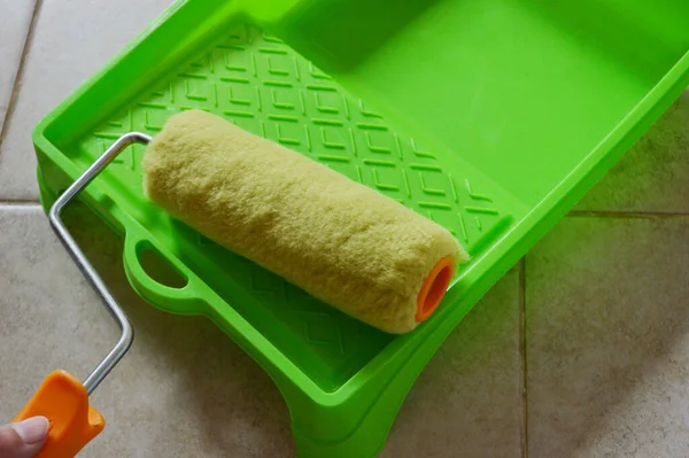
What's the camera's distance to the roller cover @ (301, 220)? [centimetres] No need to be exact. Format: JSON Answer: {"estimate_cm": 65}
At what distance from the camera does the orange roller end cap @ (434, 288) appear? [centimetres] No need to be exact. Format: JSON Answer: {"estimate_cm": 66}
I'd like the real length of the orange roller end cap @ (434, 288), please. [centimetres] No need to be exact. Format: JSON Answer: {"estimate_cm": 4}
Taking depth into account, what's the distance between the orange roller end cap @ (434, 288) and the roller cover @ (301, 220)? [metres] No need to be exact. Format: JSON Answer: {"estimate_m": 0.08}
